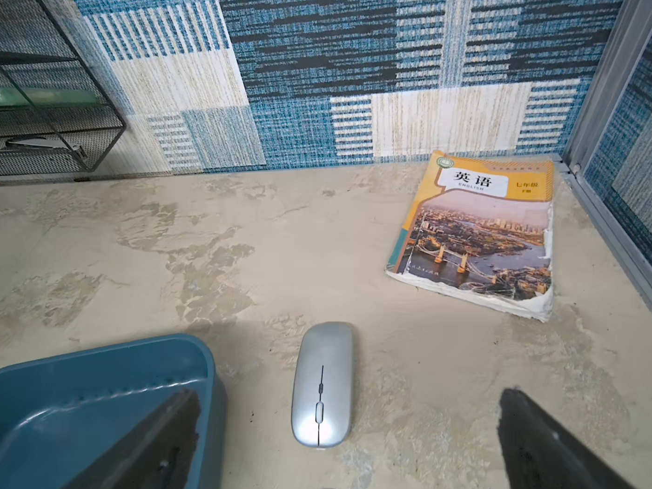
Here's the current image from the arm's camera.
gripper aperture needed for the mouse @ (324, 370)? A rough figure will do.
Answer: About 57 mm
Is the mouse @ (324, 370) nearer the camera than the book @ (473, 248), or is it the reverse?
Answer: The mouse
